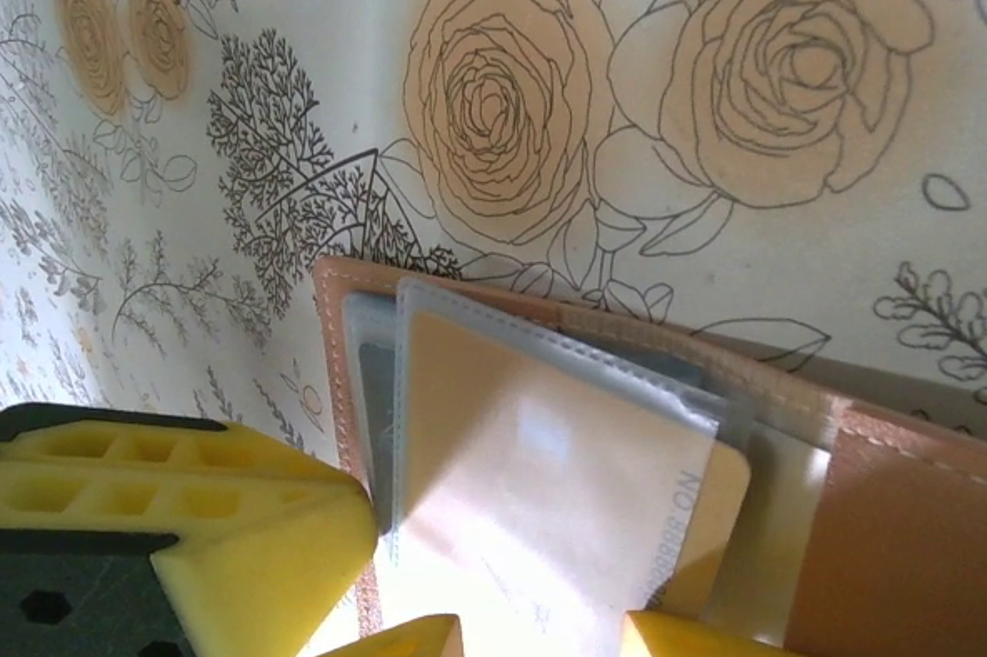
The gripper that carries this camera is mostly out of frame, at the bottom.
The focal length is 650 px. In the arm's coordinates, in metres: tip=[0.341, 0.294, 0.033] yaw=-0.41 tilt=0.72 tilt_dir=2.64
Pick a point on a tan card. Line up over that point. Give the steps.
Tan card: pixel (551, 497)
Going straight down, the gripper lands at: (578, 615)
Offset right in the picture ≈ -0.005 m
Offset up in the picture ≈ 0.019 m
Picture right, in the arm's axes = (cos(yaw), sin(yaw)) = (cos(-0.41), sin(-0.41)) = (0.917, -0.399)
Picture up, in the arm's axes = (-sin(yaw), cos(yaw)) = (0.399, 0.917)
Move = offset right × picture right + offset up × picture up = -0.005 × (0.917, -0.399) + 0.019 × (0.399, 0.917) = (0.003, 0.019) m
Goal = tip + move = (0.341, 0.294) + (0.003, 0.019) = (0.344, 0.313) m
Distance to move = √(0.003² + 0.019²) = 0.019 m
Lined up before moving (within 0.02 m)? 0.019 < 0.02, so yes
